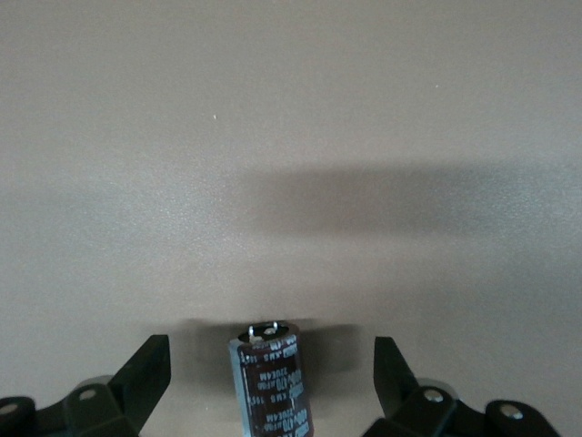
[request] Can you tell me the distance from the gripper's fingers to the capacitor? Use meters. Round it.
[reply] About 0.03 m.
